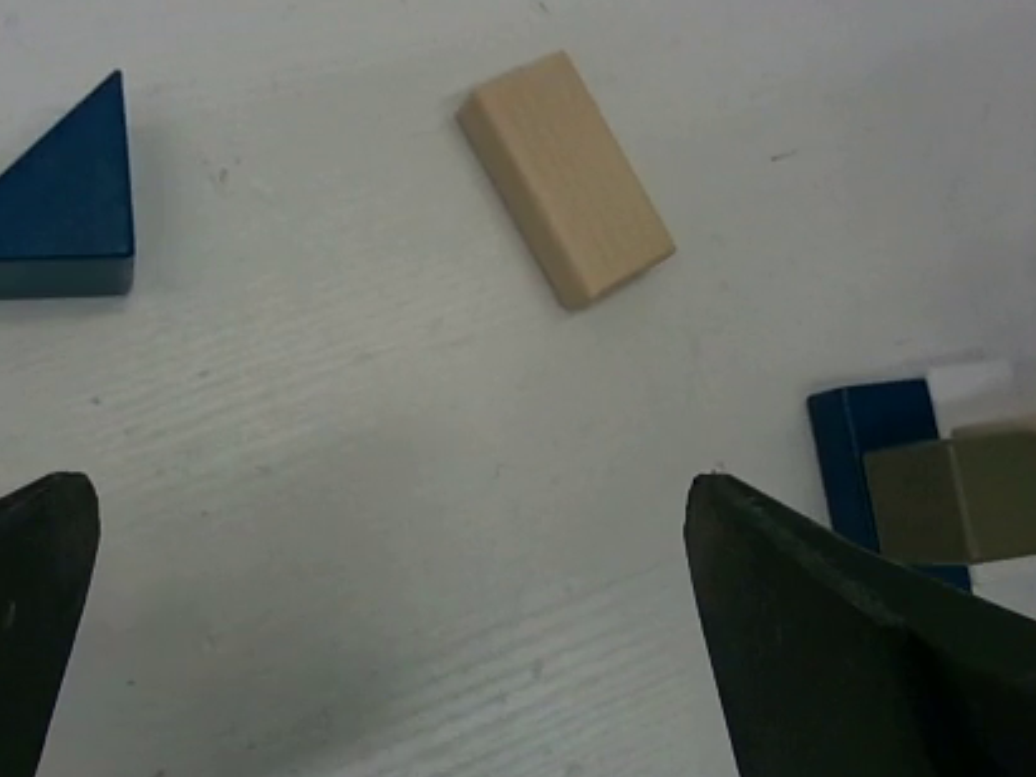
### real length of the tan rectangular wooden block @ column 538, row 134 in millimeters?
60

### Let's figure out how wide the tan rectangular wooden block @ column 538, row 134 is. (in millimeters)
32

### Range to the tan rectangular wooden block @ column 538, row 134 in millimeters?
243

